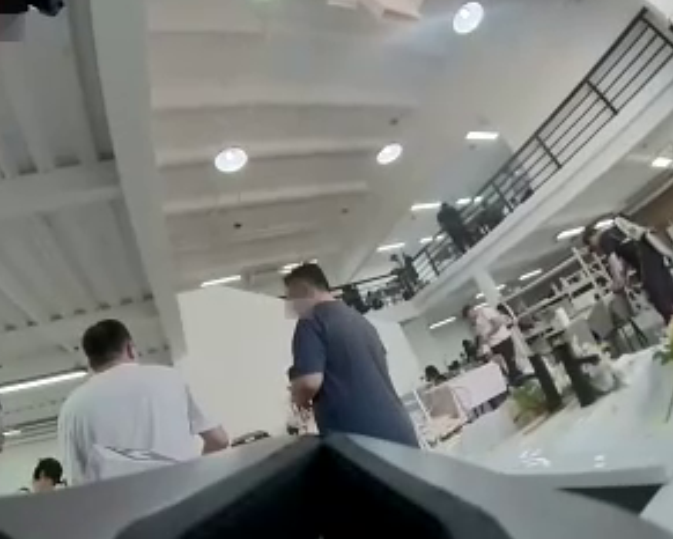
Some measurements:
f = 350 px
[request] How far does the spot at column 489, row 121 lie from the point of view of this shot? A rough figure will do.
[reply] About 563 cm.
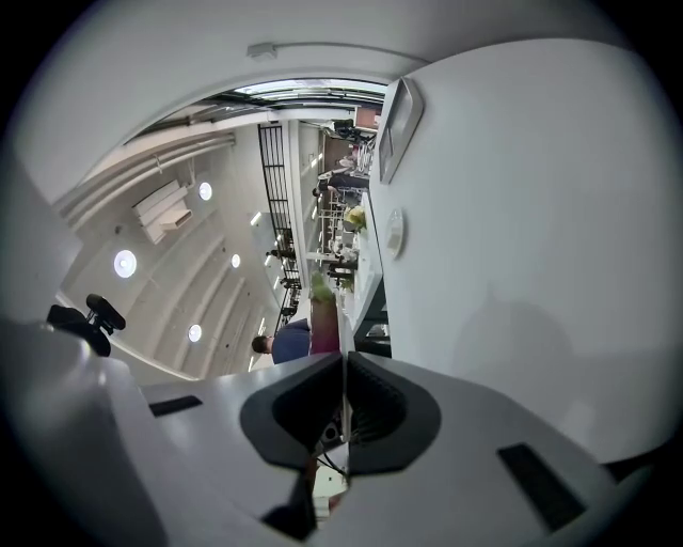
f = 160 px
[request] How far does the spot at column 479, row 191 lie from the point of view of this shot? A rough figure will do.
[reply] About 16 cm.
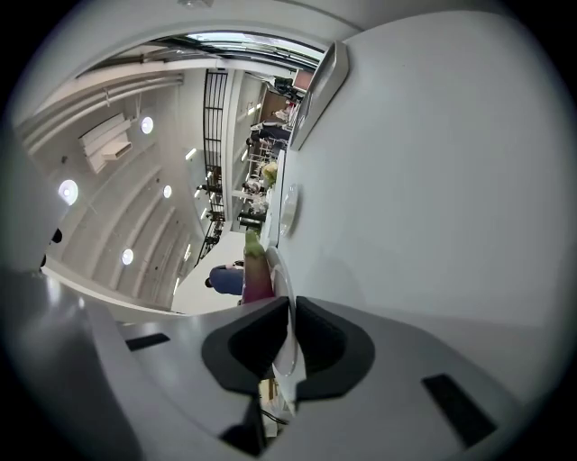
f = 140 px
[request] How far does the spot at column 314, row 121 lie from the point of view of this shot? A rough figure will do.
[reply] About 28 cm.
